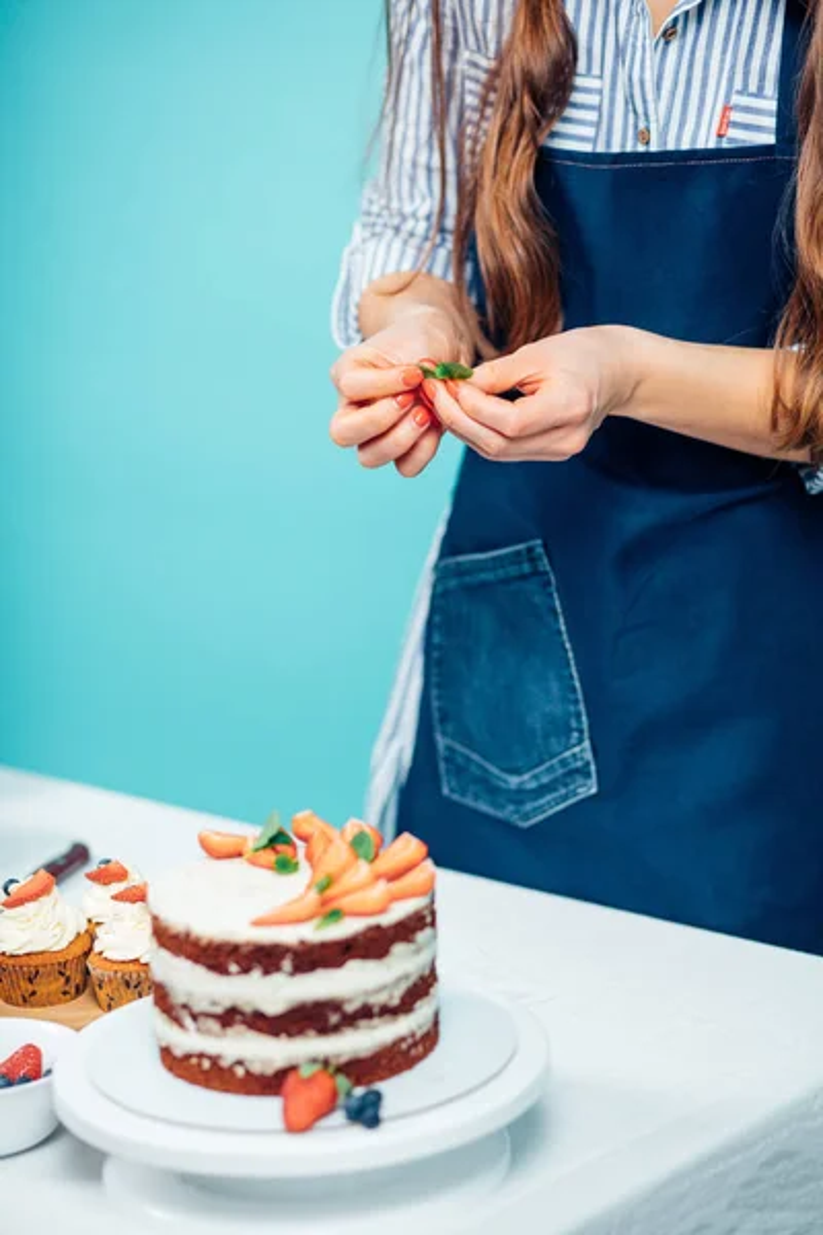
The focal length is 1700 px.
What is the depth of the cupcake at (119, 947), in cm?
111.0
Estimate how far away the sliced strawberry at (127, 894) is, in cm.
114.5
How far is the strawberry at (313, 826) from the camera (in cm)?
100.8
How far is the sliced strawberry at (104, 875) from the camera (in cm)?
118.9
